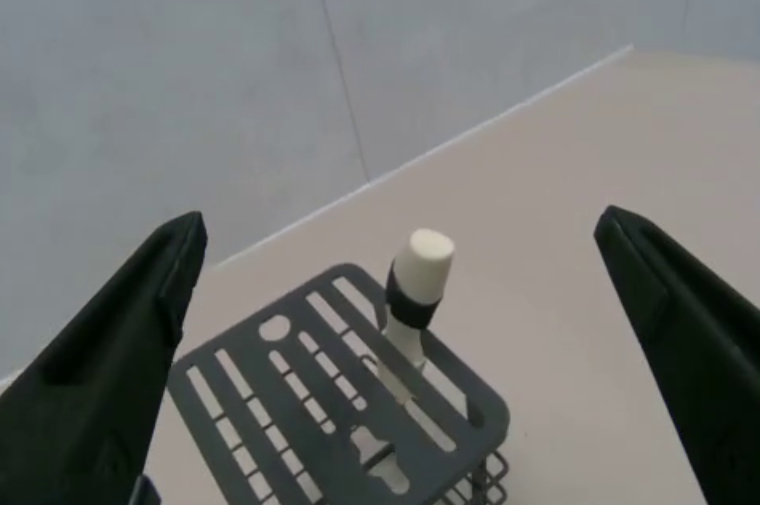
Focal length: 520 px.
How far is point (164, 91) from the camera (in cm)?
58.6
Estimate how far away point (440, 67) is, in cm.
79.5
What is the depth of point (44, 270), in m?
0.588
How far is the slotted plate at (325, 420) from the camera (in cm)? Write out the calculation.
Actual span ≈ 12.4 cm
Edges: (219, 485), (446, 347)
Apparent span = √((446 - 219)² + (485 - 347)²) = 266 px
Distance = focal length · actual span / apparent span = 520 · 12.4 / 266 = 24.2 cm
